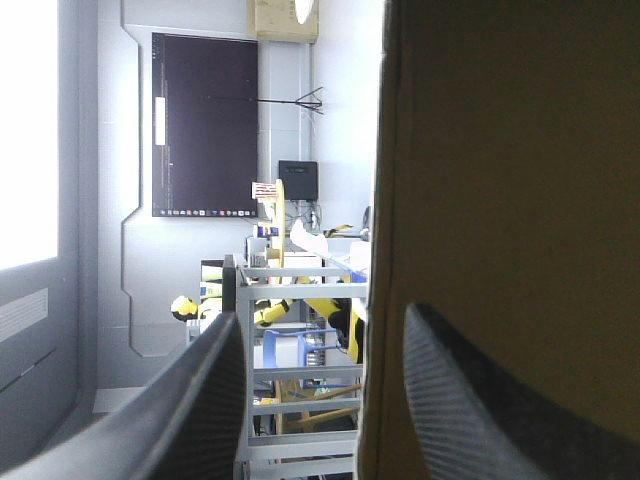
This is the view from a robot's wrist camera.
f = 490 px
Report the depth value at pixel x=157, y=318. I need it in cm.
506.6 cm
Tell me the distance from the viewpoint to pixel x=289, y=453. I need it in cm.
213.3 cm
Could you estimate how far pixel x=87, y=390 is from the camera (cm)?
471.9 cm
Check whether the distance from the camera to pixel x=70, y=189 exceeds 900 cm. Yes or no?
no
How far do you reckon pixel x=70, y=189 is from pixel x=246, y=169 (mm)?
1711 mm
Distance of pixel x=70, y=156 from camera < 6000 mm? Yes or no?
yes
